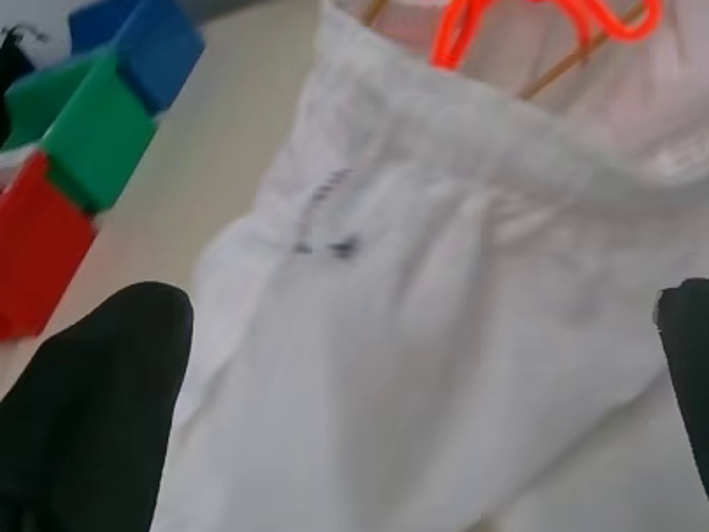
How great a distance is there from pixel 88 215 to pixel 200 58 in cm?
21.5

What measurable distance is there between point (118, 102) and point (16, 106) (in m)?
0.142

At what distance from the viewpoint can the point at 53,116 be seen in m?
0.664

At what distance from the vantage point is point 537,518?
0.200 metres

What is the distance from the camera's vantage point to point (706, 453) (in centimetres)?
8.5

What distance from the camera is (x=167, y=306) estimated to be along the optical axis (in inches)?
3.70

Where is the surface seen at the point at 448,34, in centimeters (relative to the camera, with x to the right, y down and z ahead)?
(2.2, -5.4, 15.8)

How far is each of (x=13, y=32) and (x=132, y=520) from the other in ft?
2.555

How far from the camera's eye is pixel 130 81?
0.627 metres

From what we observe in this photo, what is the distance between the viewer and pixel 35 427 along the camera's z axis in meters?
0.064

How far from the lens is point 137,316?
0.086 metres

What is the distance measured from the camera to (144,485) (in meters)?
0.079

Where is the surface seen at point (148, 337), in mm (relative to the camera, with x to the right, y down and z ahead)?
(-25, 9, 85)

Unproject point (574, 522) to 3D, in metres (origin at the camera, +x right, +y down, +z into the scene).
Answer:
(0.063, 0.073, 0.196)

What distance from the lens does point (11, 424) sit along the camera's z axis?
0.212 ft
